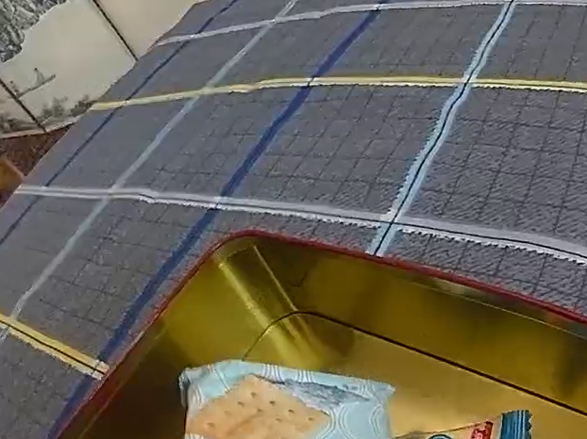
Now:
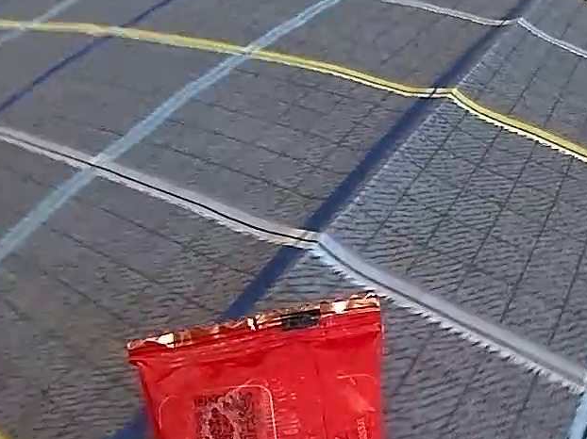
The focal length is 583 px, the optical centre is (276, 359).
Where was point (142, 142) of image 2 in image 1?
out of view
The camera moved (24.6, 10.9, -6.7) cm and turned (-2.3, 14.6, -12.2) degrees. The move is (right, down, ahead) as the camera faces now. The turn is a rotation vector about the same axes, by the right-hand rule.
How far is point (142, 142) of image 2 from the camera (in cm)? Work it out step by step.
Match in image 1: out of view, so can't triangulate
Estimated depth ≈ 23.3 cm
